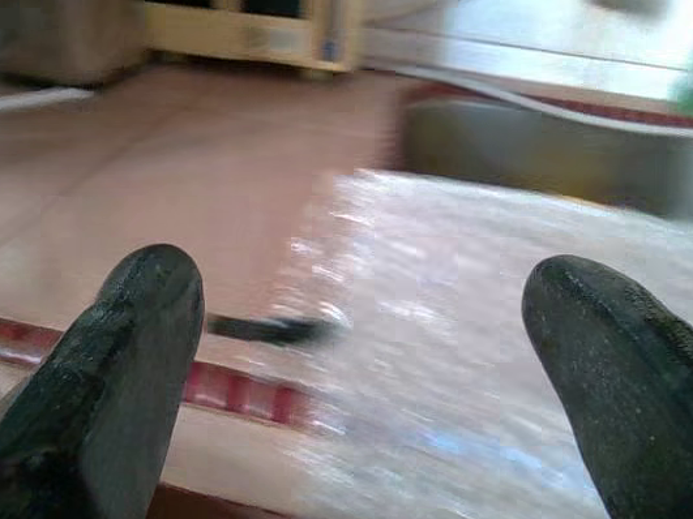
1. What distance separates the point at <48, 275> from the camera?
approx. 265 mm
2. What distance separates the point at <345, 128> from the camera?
approx. 470 mm
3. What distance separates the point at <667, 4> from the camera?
approx. 603 mm
